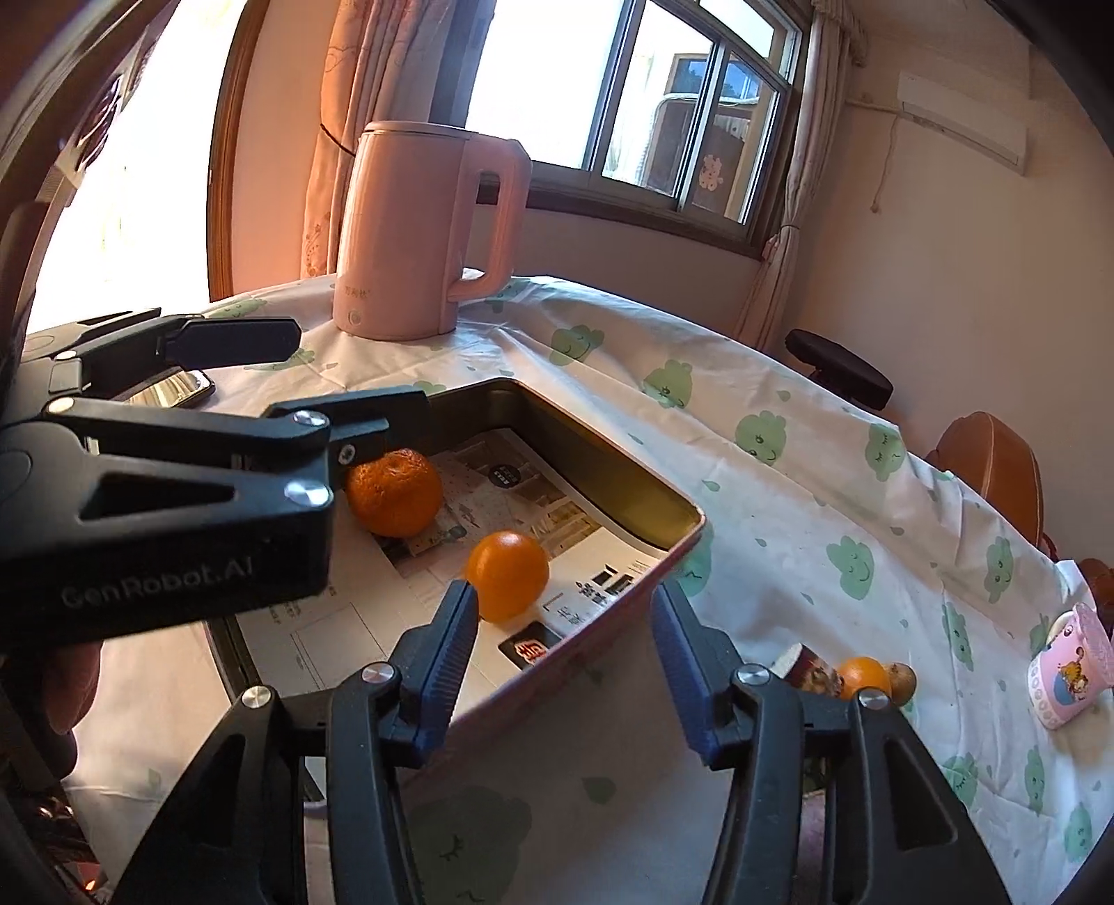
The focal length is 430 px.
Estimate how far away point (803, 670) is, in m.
0.146
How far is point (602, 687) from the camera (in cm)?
16.2
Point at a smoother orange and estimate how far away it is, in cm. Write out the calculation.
Location: (507, 573)
Edge pixels: (492, 533), (525, 612)
Span in the image = sqrt((525 - 492)^2 + (612 - 533)^2) = 86 px
Physical span ≈ 3.5 cm
Distance = focal length * physical span / span in the image = 430 * 3.5 / 86 = 17.5 cm
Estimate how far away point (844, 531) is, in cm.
27.8
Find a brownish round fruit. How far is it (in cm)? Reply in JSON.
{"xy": [901, 679], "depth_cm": 15.5}
